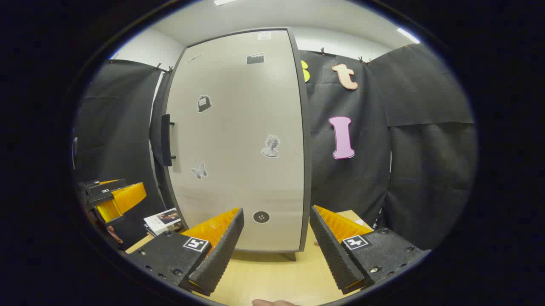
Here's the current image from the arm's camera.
Find the distance between the surface at 253,100 and the camera. Answer in cm. Number only.
Answer: 24.4
Find the distance between the surface at 275,134 and the camera. Answer in cm. Number only.
Answer: 24.9
Find the distance between the surface at 368,131 and the camera. Answer in cm. Number only.
Answer: 62.7
Find the distance between the surface at 218,188 and the camera. Answer in cm. Number only.
Answer: 26.4
Find the distance between the surface at 229,149 and the camera. Answer in cm. Number only.
Answer: 25.6
Find the distance between the surface at 379,89 and the camera. Answer in cm. Number only.
Answer: 58.5
